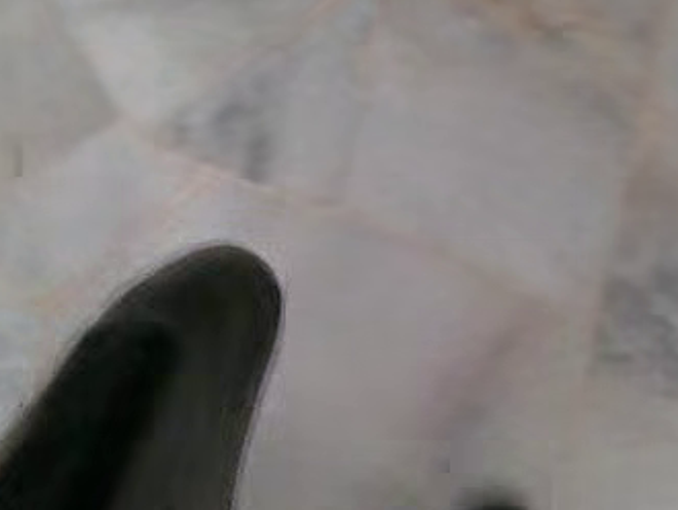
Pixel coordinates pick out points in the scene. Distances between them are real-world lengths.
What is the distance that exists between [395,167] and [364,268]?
85 mm

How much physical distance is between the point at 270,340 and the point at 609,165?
578 mm

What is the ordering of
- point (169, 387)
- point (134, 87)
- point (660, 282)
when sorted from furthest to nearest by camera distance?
point (134, 87) → point (660, 282) → point (169, 387)

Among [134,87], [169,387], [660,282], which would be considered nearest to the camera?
[169,387]

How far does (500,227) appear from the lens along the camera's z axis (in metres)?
0.644

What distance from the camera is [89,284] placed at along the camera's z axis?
28.41 inches

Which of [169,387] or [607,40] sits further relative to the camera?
[607,40]

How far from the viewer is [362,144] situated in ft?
2.228

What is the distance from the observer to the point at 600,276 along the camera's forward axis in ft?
2.041

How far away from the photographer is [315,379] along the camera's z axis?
0.674 metres

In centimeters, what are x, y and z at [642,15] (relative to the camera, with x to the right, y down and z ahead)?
(24.1, -19.1, 64.0)

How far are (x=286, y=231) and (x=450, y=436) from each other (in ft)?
0.701

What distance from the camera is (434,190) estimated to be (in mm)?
660

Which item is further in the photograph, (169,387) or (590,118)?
(590,118)

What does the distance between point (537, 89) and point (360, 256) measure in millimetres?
194

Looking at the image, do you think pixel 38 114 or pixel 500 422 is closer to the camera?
pixel 500 422

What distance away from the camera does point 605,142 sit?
633mm

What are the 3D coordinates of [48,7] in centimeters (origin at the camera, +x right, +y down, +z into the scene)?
(-28.0, -23.9, 83.0)

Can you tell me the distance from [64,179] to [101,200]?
0.147 ft

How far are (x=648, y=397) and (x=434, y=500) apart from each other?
0.182m

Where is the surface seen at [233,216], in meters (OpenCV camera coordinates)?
(-0.088, -0.032, 0.708)

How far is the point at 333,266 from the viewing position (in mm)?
674

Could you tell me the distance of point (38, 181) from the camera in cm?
76.2
